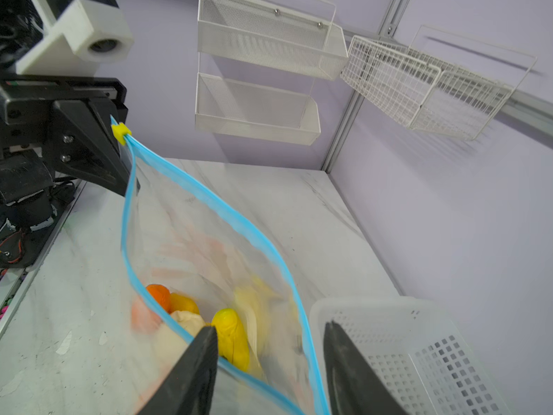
(1) Quick one: depth of pixel (79, 161)? Tell me briefly.
Solution: 207 mm.
(2) For this image, determine the depth of pixel (210, 20). Answer in a sentence.
Solution: Pixel (210, 20) sits about 514 mm away.
(3) Find the distance between pixel (457, 188) and the camera. Answer in a sentence.
Solution: That's 475 mm.
(4) distance from camera to pixel (497, 351)? Answer in a sentence.
Solution: It's 407 mm away.
(5) I'd like the distance from the camera to pixel (426, 54). Answer in a sentence.
Solution: Pixel (426, 54) sits about 519 mm away.
